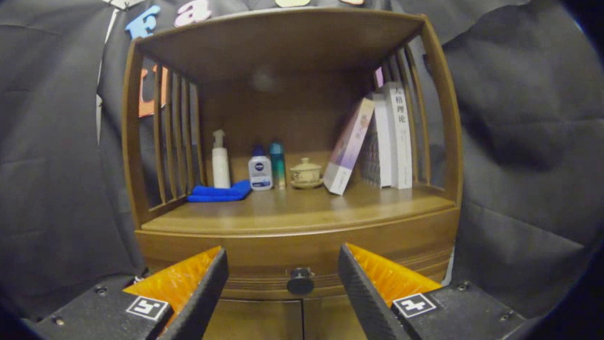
Operator: The blue label @ <260, 172> from the surface at <146, 252>, distance?
A) 61.9 in B) 126.7 in C) 14.8 in D) 30.2 in
Robot: C)
Operator: In this picture, how far from the camera is the blue label @ <260, 172>?
A) 39.2 in B) 64.9 in C) 23.7 in D) 107.3 in
Robot: C)
Operator: the surface at <273, 127> further than 50 in from cam
A) Yes B) No
Robot: B)
Operator: How far is the saucer @ <306, 186> to the surface at <272, 240>?
A) 109.7 in B) 51.5 in C) 24.2 in D) 11.3 in
Robot: D)
